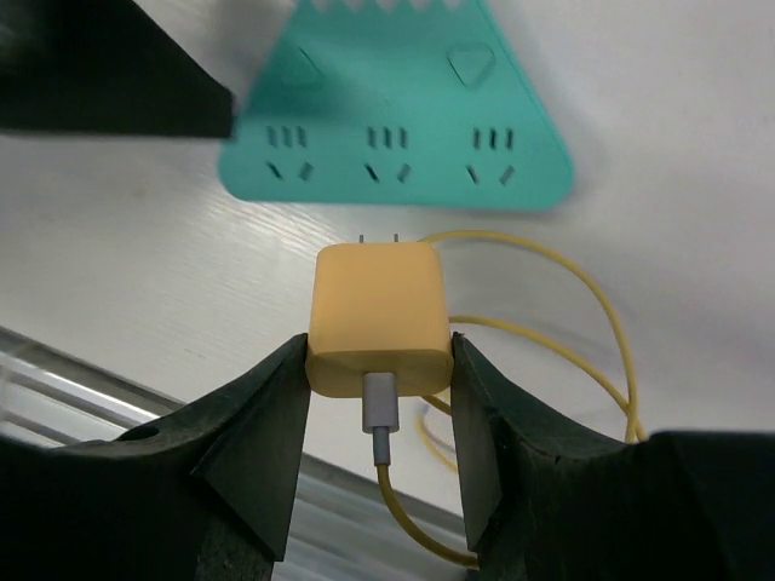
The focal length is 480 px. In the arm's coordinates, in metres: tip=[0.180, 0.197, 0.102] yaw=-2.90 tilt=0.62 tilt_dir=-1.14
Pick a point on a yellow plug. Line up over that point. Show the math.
Yellow plug: at (378, 321)
Where the gripper would land: (380, 347)
Gap right in the picture ≈ 0.001 m
Gap up in the picture ≈ 0.012 m
Picture right, in the arm's axes = (cos(yaw), sin(yaw)) = (cos(-2.90), sin(-2.90)) = (-0.971, -0.239)
Picture up, in the arm's axes = (-sin(yaw), cos(yaw)) = (0.239, -0.971)
Move = gap right * picture right + gap up * picture up = 0.001 * (-0.971, -0.239) + 0.012 * (0.239, -0.971) = (0.002, -0.012) m
Target = tip + move = (0.180, 0.197) + (0.002, -0.012) = (0.182, 0.185) m
Length of the move = sqrt(0.002^2 + (-0.012)^2) = 0.012 m
Lined up already (within 0.02 m)? 0.012 < 0.02, so yes
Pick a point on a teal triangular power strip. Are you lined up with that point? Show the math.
Teal triangular power strip: at (405, 105)
Where the gripper would land: (380, 347)
Gap right in the picture ≈ -0.001 m
Gap up in the picture ≈ 0.076 m
Picture right, in the arm's axes = (cos(yaw), sin(yaw)) = (cos(-2.90), sin(-2.90)) = (-0.971, -0.239)
Picture up, in the arm's axes = (-sin(yaw), cos(yaw)) = (0.239, -0.971)
Move = gap right * picture right + gap up * picture up = -0.001 * (-0.971, -0.239) + 0.076 * (0.239, -0.971) = (0.019, -0.074) m
Target = tip + move = (0.180, 0.197) + (0.019, -0.074) = (0.199, 0.123) m
Length of the move = sqrt(0.019^2 + (-0.074)^2) = 0.076 m
Lined up (within 0.02 m)? 0.076 >= 0.02, so no
